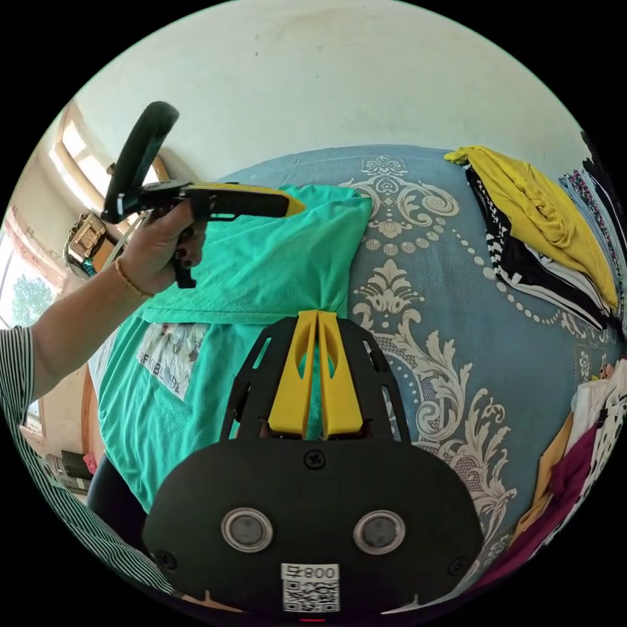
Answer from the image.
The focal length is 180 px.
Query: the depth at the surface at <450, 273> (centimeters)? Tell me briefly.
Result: Roughly 22.6 cm from the viewpoint.
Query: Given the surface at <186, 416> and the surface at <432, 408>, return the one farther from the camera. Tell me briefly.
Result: the surface at <186, 416>
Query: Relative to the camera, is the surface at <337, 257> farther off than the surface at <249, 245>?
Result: No
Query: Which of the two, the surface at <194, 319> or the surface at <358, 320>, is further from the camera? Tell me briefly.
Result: The more distant is the surface at <194, 319>.
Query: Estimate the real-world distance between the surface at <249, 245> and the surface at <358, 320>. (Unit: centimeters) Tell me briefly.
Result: Straight line: 29.2 cm.
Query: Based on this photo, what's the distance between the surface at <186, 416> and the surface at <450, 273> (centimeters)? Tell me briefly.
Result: Somewhere around 47.9 cm.
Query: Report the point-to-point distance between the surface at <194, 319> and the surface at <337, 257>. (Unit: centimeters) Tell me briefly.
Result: Somewhere around 29.0 cm.
